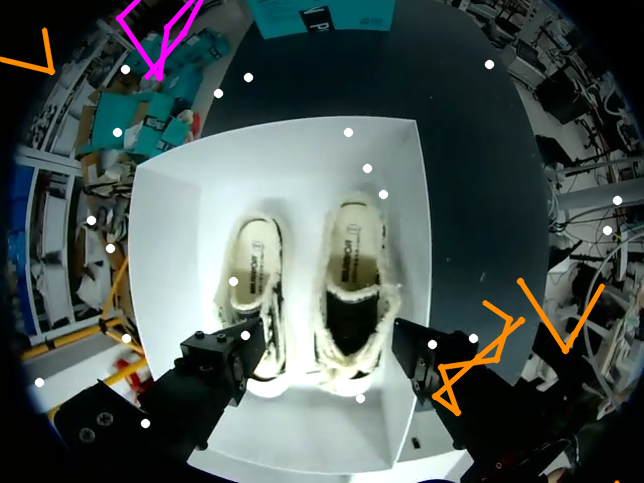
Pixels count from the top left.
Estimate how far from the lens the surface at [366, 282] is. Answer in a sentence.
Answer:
From the viewpoint of this photo, the surface at [366, 282] is 25.3 centimeters away.
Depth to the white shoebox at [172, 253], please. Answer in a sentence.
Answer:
The z-distance from the camera to the white shoebox at [172, 253] is 23.7 centimeters.
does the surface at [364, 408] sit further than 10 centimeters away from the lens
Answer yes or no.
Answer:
yes
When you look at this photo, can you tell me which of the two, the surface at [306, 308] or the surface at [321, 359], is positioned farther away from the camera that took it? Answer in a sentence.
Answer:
Out of the surface at [306, 308] and the surface at [321, 359], the one further from the camera is the surface at [306, 308].
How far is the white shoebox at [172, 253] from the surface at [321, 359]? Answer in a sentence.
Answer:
In the real scene, the white shoebox at [172, 253] and the surface at [321, 359] are separated by 24.3 centimeters, point to point.
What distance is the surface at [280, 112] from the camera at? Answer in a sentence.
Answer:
Along the camera's viewing axis, the surface at [280, 112] is 29.1 centimeters out.
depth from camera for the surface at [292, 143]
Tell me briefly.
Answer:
The scene depth at the surface at [292, 143] is 18.2 centimeters.
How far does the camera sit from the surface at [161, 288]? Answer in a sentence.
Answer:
Seen from the camera, the surface at [161, 288] lies at a depth of 21.1 centimeters.
